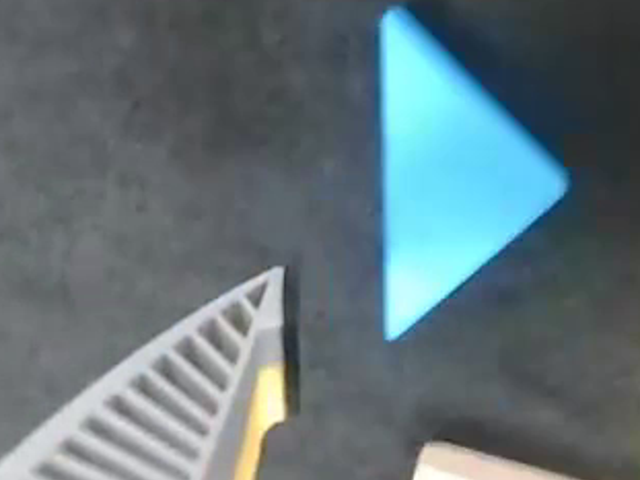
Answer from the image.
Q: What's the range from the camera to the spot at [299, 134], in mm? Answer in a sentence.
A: The spot at [299, 134] is at a depth of 153 millimeters.
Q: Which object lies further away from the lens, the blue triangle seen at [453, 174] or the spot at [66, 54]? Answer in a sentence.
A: Between the blue triangle seen at [453, 174] and the spot at [66, 54], the greater distance from the camera belongs to the spot at [66, 54].
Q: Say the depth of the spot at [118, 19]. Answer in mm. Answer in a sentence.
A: The spot at [118, 19] is at a depth of 157 millimeters.
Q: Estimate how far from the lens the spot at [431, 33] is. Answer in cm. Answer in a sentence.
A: The range from the camera to the spot at [431, 33] is 14.1 centimeters.
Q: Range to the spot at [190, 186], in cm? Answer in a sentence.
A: From the lens, the spot at [190, 186] is about 16.2 centimeters away.
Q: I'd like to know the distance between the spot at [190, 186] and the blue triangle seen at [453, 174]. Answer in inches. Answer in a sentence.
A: In the real scene, the spot at [190, 186] and the blue triangle seen at [453, 174] are separated by 1.9 inches, point to point.
